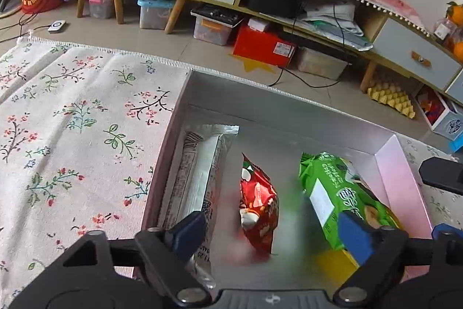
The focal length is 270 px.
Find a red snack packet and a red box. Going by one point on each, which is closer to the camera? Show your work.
Red snack packet: pixel (257, 199), depth ≈ 18.4 cm
Red box: pixel (264, 45), depth ≈ 98.5 cm
Depths: 18.4 < 98.5
Closer: red snack packet
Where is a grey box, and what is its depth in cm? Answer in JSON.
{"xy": [274, 119], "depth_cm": 29.3}
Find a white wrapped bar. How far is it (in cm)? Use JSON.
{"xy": [200, 177], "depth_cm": 18.8}
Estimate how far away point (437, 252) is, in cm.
7.4
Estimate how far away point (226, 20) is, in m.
0.916
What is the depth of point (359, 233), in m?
0.109
